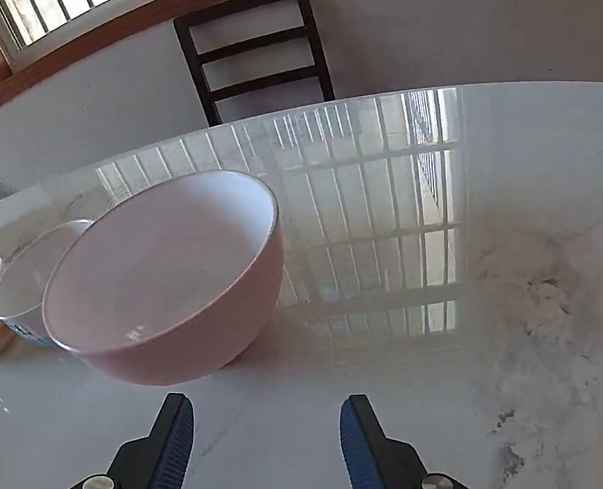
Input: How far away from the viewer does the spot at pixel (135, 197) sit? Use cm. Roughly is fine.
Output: From the lens, the spot at pixel (135, 197) is about 28 cm away.
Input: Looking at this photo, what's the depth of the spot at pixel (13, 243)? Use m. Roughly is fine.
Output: In this image, the depth of the spot at pixel (13, 243) is roughly 0.49 m.
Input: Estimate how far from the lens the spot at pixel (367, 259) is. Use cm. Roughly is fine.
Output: The depth of the spot at pixel (367, 259) is 29 cm.
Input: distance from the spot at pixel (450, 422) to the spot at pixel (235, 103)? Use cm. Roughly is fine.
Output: The segment joining the spot at pixel (450, 422) and the spot at pixel (235, 103) has a length of 106 cm.
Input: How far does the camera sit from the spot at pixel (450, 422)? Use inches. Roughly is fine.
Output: Measured from the camera, the spot at pixel (450, 422) is 7 in away.
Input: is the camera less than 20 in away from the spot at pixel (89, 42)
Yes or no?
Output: No.
